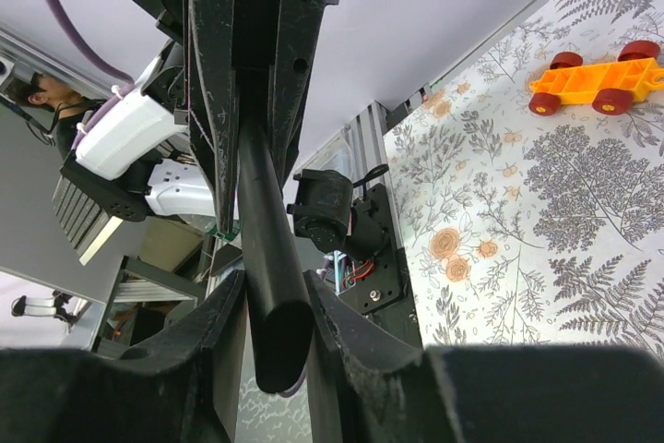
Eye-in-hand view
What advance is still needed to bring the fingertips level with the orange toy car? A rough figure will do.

around 25 cm

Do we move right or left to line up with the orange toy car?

right

